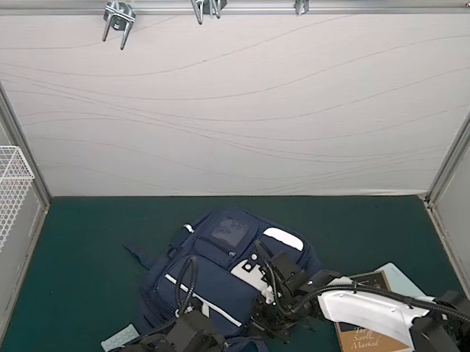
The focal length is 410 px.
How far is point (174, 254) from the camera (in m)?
1.06
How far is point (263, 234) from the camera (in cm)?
108.1
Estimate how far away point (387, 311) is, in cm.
56.2
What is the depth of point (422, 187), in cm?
126.3
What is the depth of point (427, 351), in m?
0.49
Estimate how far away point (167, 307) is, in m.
0.94
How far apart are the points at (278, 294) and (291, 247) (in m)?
0.29
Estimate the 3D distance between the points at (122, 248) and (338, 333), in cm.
61.1
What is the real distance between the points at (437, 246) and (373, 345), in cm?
42.6
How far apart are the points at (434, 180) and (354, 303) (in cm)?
81.3
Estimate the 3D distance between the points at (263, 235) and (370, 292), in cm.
49.2
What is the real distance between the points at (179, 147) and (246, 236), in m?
0.31
